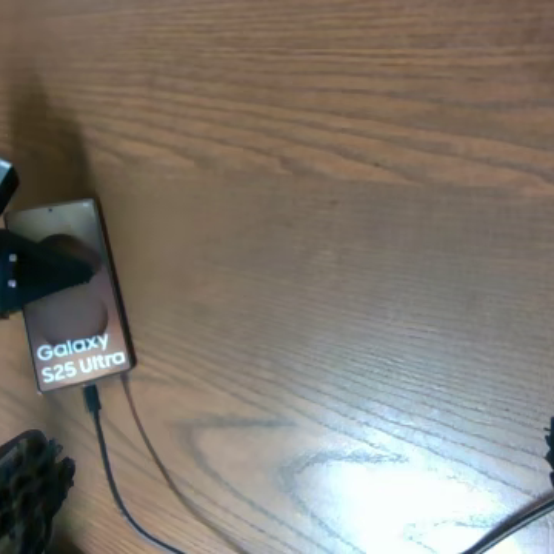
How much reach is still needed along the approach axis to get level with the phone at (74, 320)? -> 30.0cm
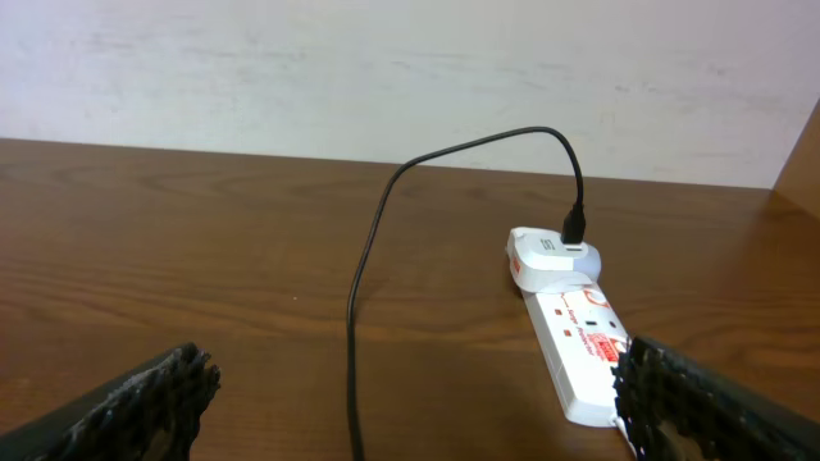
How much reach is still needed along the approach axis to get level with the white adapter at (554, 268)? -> 21.5cm
